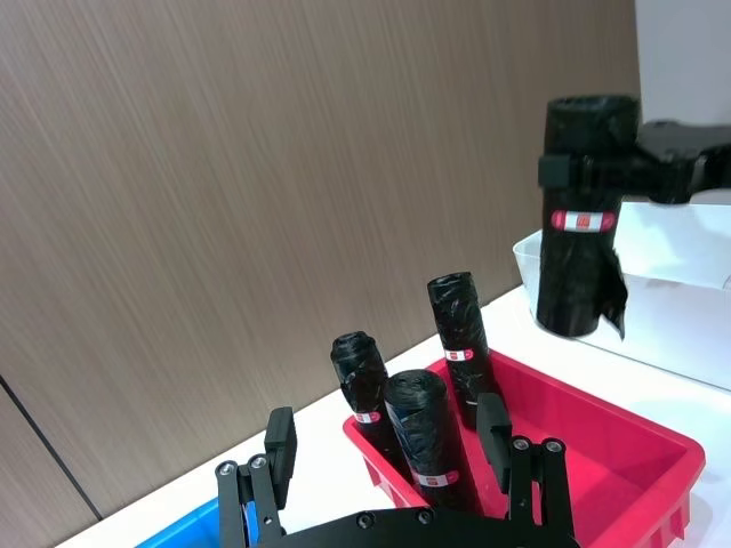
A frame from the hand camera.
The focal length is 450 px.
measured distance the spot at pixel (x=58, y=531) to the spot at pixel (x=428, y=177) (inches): 24.2
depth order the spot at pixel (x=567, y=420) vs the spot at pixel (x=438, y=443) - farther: spot at pixel (x=567, y=420)
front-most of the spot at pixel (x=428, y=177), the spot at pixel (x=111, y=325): spot at pixel (x=111, y=325)
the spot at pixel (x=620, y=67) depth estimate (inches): 30.0
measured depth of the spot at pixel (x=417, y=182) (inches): 24.5
